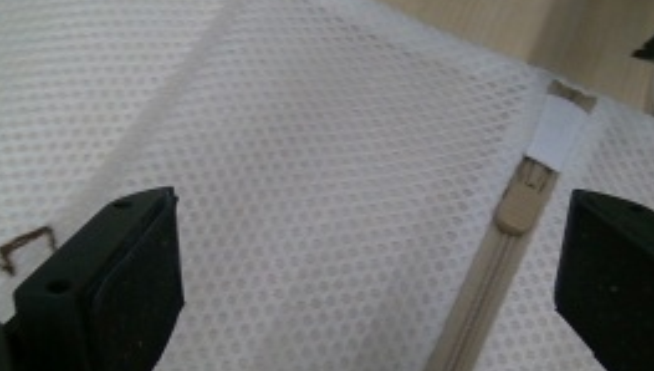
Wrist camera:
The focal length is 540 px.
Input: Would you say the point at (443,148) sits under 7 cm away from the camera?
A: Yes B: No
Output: B
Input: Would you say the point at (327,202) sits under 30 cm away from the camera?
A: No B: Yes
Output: B
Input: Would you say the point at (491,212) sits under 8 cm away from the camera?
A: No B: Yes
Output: A
